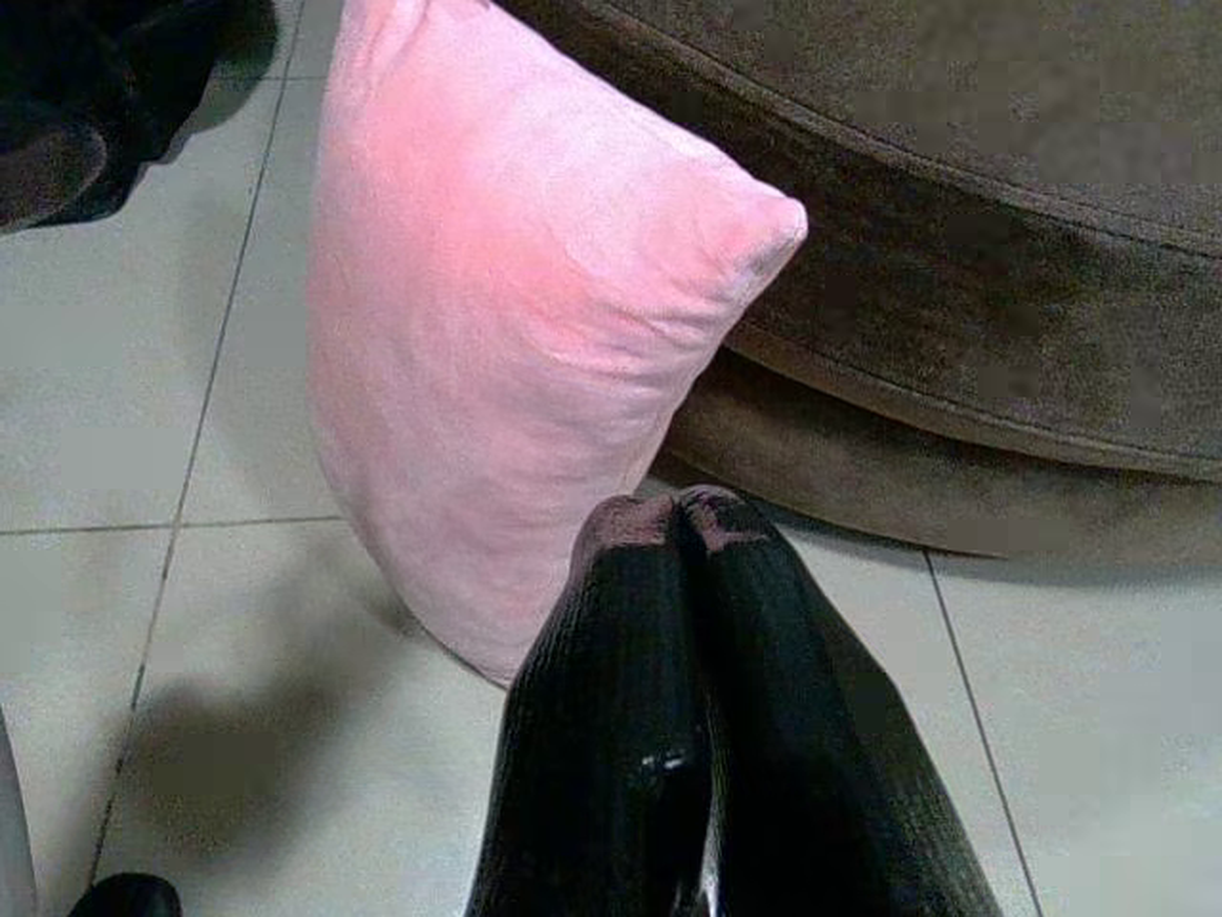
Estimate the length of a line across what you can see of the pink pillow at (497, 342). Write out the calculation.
True span ≈ 19.8 cm
Edges: (316, 222), (656, 448)
Apparent span = √((656 − 316)² + (448 − 222)²) = 408 px
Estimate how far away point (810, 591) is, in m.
0.072
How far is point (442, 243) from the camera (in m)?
0.301
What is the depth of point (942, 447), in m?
0.435
